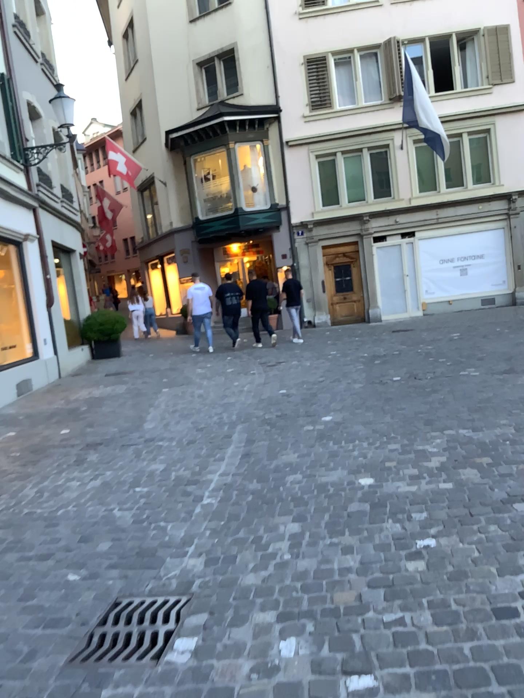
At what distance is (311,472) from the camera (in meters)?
3.91

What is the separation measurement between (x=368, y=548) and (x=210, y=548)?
2.64 feet

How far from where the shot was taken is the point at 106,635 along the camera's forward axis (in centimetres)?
235

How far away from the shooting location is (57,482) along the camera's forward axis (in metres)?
4.29

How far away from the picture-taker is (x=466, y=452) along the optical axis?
383 cm

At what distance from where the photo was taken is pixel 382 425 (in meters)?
4.81

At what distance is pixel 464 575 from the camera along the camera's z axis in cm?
235

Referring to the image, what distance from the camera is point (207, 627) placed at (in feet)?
7.48

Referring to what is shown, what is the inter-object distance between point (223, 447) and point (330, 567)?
235cm

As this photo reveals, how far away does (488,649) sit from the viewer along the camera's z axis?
74.4 inches

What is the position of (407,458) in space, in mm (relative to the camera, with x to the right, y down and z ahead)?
(974, 780, 3887)

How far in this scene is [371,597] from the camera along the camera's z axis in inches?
90.4

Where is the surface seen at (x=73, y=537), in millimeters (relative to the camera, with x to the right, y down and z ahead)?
(-1060, 1110, 3299)

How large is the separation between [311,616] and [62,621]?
106 cm

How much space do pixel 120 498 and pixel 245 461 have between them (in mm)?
993

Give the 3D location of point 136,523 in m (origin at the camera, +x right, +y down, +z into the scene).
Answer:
(-0.72, 1.06, 3.40)
